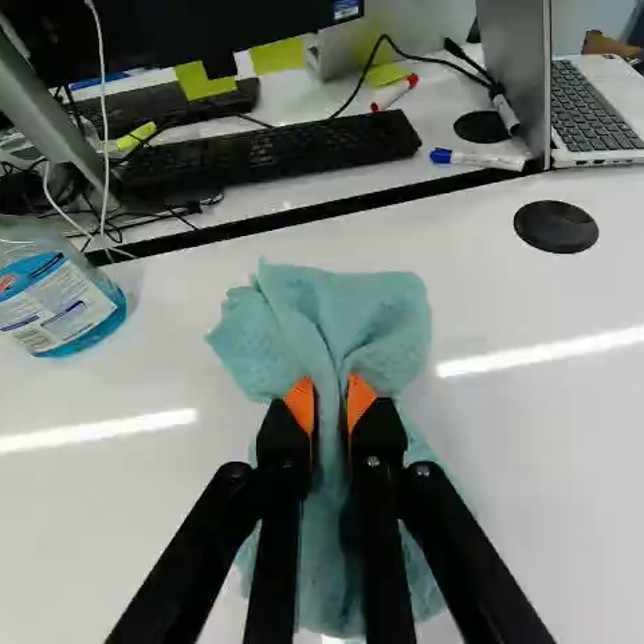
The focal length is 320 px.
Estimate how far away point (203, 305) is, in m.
0.378
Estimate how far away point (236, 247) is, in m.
0.421
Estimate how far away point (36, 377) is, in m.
0.351
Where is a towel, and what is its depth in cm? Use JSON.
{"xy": [302, 321], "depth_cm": 17.8}
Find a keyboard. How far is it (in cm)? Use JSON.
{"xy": [212, 164], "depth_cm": 45.6}
